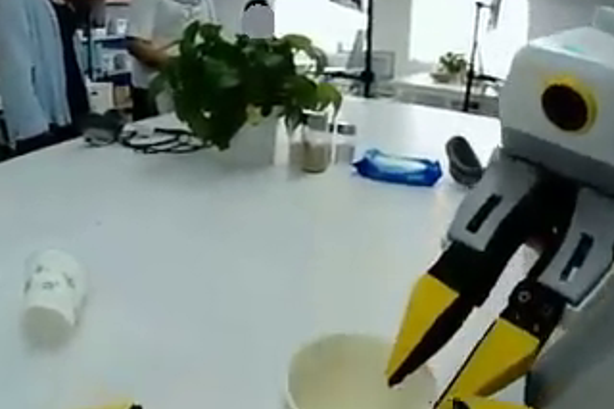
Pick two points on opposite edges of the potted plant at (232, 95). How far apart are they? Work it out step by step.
True size ~ 29.3 cm
Opposite edges: (194, 131), (298, 34)
Apparent size = sqrt((298 - 194)**2 + (131 - 34)**2) = 142 px
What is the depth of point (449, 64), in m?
3.922
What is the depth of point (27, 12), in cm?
109.1
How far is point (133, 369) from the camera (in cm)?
32.1
